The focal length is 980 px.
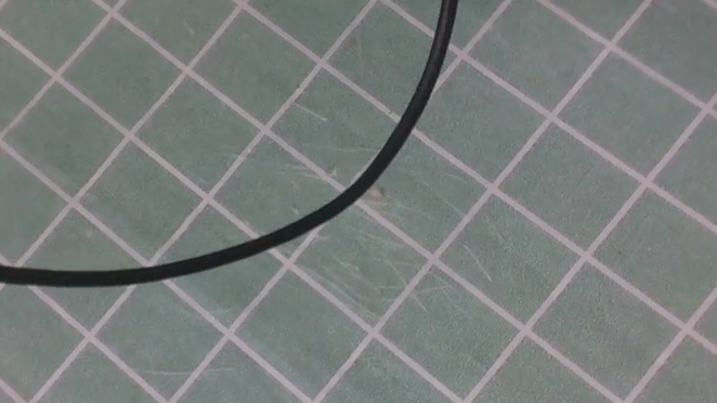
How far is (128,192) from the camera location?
448 mm

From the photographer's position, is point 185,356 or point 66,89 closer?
point 185,356

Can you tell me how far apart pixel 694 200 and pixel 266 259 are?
181 millimetres

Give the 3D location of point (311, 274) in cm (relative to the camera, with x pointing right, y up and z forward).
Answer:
(-2.0, -3.2, 42.4)

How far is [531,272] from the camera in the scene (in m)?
0.411

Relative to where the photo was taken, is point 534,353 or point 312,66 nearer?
point 534,353

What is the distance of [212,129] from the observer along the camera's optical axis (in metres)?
0.452

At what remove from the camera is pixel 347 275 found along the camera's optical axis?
42.1cm

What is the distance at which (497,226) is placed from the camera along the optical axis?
419mm

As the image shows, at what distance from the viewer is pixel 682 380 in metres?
0.390

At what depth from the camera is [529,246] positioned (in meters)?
0.415

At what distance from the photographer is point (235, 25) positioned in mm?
466

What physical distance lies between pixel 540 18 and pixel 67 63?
22.1 cm

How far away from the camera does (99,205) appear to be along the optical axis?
44.8 centimetres

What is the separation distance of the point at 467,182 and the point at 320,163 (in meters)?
0.066

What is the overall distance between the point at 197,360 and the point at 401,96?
0.147 meters

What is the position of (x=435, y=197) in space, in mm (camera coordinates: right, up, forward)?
(33, 2, 427)

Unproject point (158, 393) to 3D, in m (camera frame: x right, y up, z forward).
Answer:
(-0.086, -0.083, 0.417)

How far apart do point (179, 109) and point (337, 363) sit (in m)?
0.141

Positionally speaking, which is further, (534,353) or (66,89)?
(66,89)

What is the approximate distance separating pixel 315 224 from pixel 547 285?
0.335 ft
